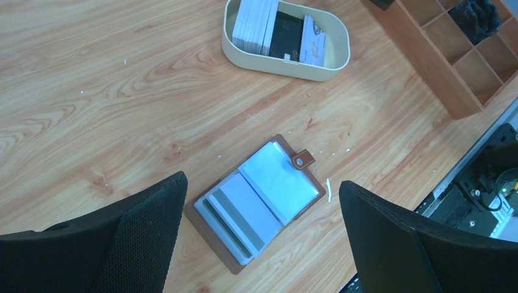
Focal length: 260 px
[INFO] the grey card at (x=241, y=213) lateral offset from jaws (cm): left by 3
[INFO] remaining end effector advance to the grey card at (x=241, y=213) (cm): 6
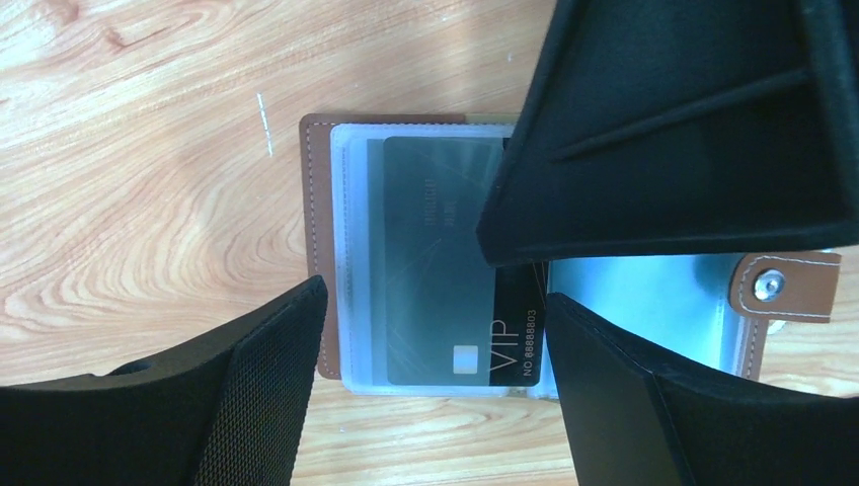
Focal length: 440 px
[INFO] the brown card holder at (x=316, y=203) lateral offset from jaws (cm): left by 4
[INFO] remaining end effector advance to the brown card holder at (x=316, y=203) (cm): 3
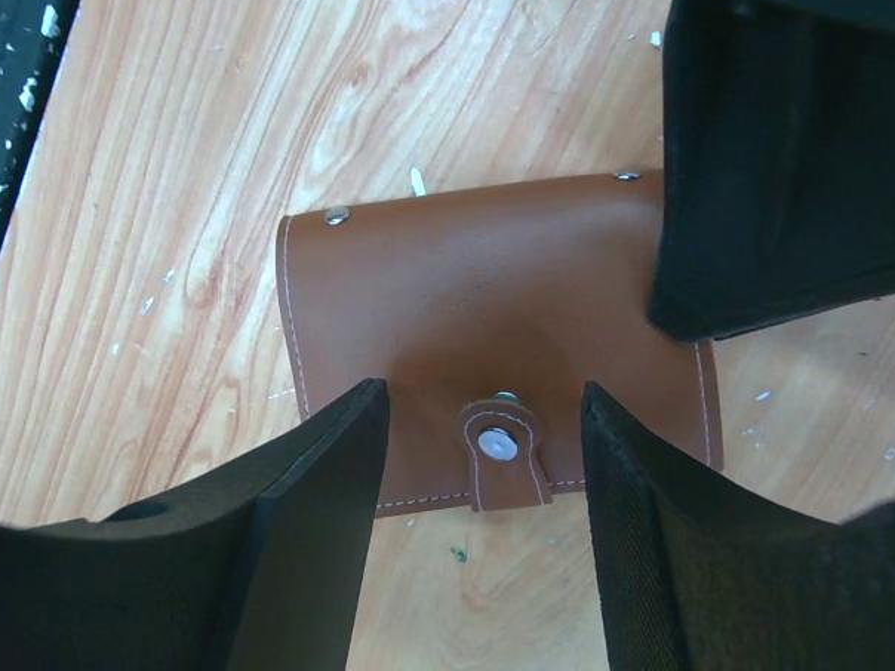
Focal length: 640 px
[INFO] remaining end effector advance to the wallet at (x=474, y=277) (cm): 2
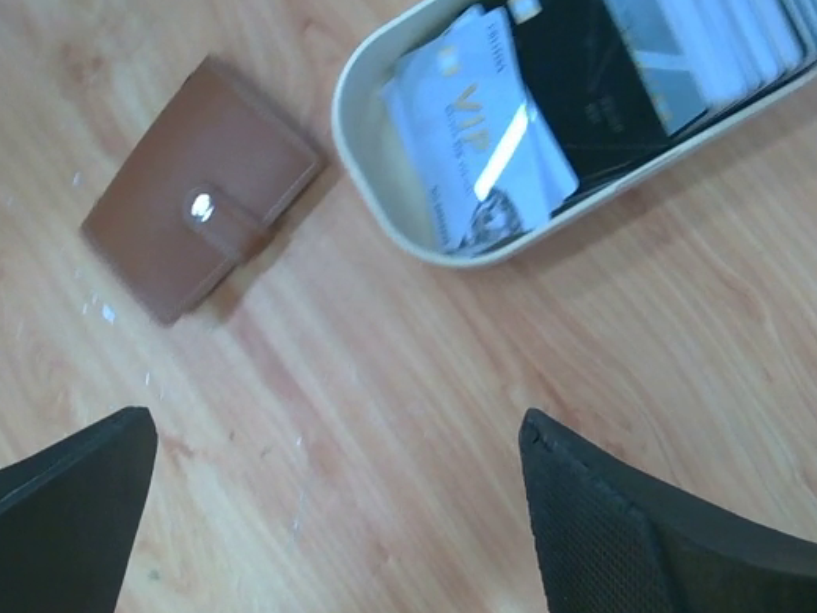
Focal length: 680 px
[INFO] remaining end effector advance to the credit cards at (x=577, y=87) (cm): 16
